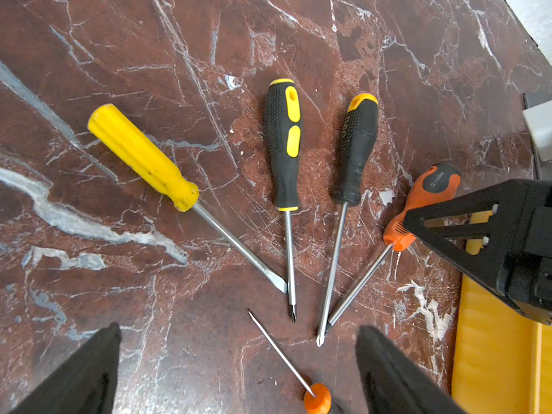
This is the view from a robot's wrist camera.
If this photo were printed on clear film and viewed from the back, would the yellow-handled screwdriver at (281, 122) be on the left or right of the orange-and-black-handled screwdriver at (435, 187)? right
Does a band rising from the image's bottom edge touch the yellow-handled screwdriver at (281, 122) before it touches the orange-and-black-handled screwdriver at (435, 187)? no
To make space for a caption beside the yellow-handled screwdriver at (281, 122), away from the orange-and-black-handled screwdriver at (435, 187), should the image be padded on the right or left edge? left
